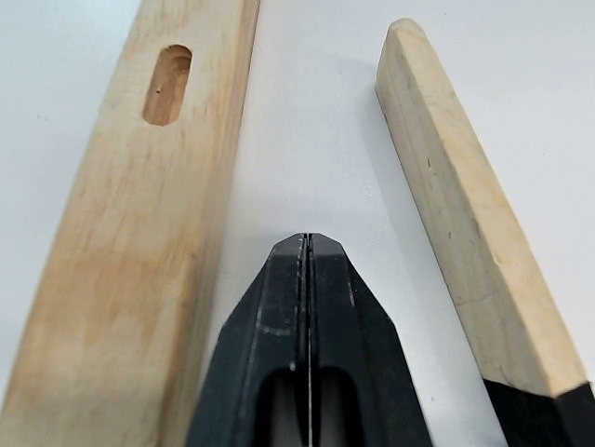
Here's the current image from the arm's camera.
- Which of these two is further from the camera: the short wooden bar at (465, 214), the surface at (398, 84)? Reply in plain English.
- As for the short wooden bar at (465, 214) and the surface at (398, 84), the farther away is the surface at (398, 84).
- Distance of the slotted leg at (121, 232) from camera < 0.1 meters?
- Yes.
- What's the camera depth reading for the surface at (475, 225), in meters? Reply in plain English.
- As far as I can tell, the surface at (475, 225) is 0.082 meters from the camera.
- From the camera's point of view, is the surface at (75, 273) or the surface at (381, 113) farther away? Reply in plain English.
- Out of the surface at (381, 113) and the surface at (75, 273), the one further from the camera is the surface at (381, 113).
